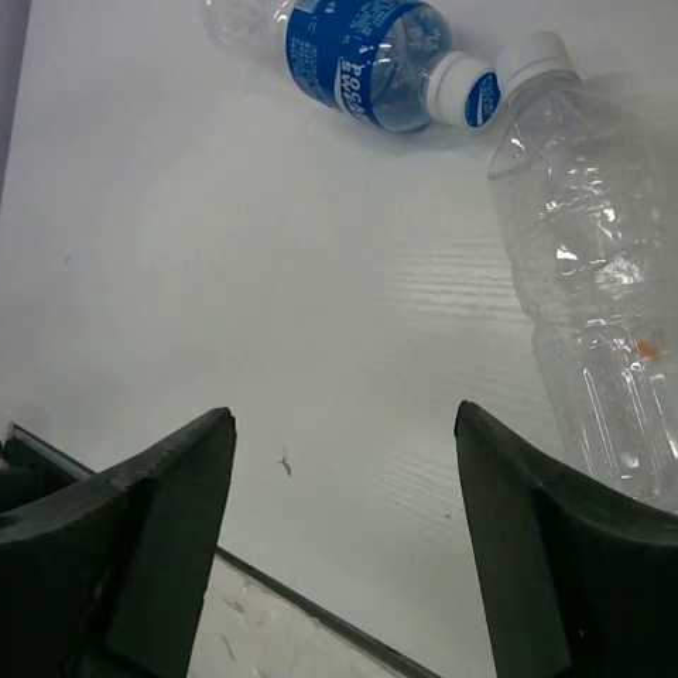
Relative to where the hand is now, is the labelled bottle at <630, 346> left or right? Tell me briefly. Right!
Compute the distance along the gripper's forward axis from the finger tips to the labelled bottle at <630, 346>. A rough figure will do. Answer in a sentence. The labelled bottle at <630, 346> is 5 centimetres ahead.
